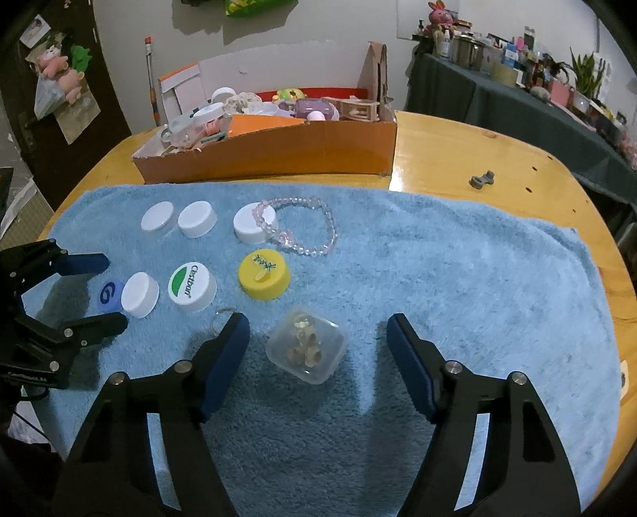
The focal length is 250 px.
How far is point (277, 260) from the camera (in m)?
0.141
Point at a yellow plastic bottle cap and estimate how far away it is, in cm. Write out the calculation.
Position in the image: (264, 273)
Endpoints: (242, 285), (286, 264)
Size in pixels = sqrt((286 - 242)^2 + (285 - 264)^2) = 49 px
True size: about 2.8 cm
Distance from the camera = focal length * true size / size in pixels = 250 * 2.8 / 49 = 14.3 cm
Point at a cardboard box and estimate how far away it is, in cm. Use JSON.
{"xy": [346, 146], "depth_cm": 18.9}
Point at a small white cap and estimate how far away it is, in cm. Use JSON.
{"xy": [140, 293], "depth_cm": 13.2}
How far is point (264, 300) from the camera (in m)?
0.139
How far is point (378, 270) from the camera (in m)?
0.147
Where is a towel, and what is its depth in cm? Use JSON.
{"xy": [507, 293], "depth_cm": 12.6}
